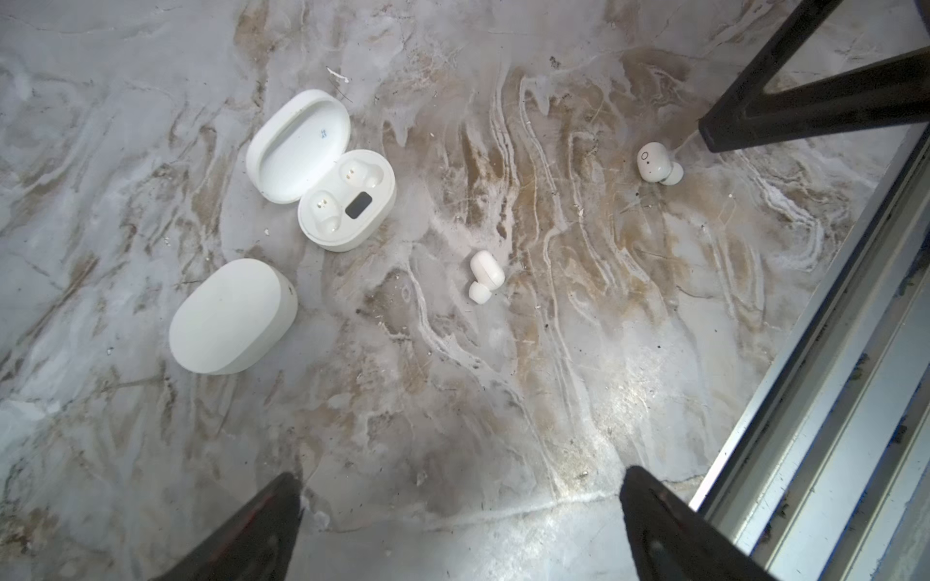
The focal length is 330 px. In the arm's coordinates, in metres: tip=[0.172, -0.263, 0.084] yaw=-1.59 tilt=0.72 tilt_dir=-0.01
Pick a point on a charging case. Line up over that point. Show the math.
Charging case: pixel (302, 166)
Going straight down, the gripper lands at: (456, 451)
Offset right in the image ≈ -0.084 m
Offset up in the image ≈ 0.138 m
Image right, in the arm's axes = (cos(yaw), sin(yaw)) = (cos(-1.59), sin(-1.59)) = (-0.019, -1.000)
Image up, in the arm's axes = (-sin(yaw), cos(yaw)) = (1.000, -0.019)
Move = offset right × image right + offset up × image up = -0.084 × (-0.019, -1.000) + 0.138 × (1.000, -0.019) = (0.140, 0.081) m
Goal = tip + move = (0.172, -0.263) + (0.140, 0.081) = (0.312, -0.182) m
Length of the move = √(0.140² + 0.081²) = 0.162 m
Lined up before moving (within 0.02 m)? 0.162 ≥ 0.02, so no
